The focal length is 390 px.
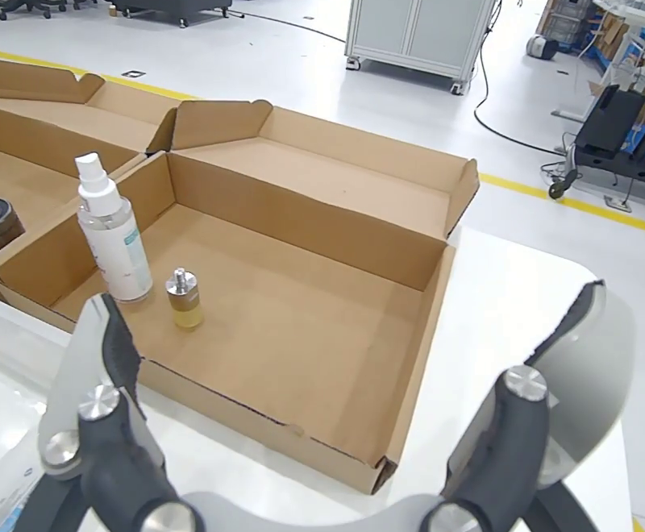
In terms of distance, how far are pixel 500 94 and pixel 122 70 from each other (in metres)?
2.459

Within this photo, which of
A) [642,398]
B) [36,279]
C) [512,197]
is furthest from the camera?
[512,197]

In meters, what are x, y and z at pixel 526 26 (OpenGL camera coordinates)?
(2.379, 2.817, -4.342)

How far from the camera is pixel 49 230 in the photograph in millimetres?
322

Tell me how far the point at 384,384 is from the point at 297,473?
0.100 metres

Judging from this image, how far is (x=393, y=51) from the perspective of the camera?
2.432m

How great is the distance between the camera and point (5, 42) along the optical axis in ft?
8.369

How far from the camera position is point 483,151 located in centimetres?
196.4

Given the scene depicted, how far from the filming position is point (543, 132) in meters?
2.218

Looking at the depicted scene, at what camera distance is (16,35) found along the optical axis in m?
2.675

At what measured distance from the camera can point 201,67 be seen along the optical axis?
2457 mm

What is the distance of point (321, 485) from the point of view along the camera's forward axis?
0.863ft

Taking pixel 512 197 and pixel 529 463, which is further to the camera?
pixel 512 197

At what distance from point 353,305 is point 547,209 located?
159.0 cm

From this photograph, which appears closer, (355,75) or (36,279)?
(36,279)

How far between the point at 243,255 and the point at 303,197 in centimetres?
8.9

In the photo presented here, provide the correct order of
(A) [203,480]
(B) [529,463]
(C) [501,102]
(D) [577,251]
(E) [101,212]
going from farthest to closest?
1. (C) [501,102]
2. (D) [577,251]
3. (E) [101,212]
4. (A) [203,480]
5. (B) [529,463]

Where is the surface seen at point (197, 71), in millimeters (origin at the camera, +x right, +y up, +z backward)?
(-795, 1211, -2388)

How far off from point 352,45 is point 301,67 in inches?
15.02

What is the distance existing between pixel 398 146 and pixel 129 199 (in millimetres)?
362

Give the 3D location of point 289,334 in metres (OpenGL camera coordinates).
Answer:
(-0.033, -0.062, -0.347)

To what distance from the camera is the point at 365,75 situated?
2.616 m

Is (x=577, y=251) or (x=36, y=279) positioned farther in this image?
(x=577, y=251)
